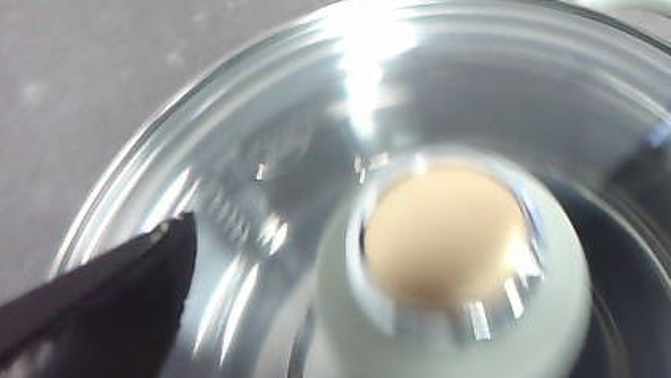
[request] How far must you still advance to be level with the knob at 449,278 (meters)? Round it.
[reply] 0.02 m
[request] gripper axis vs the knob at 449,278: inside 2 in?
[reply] Yes
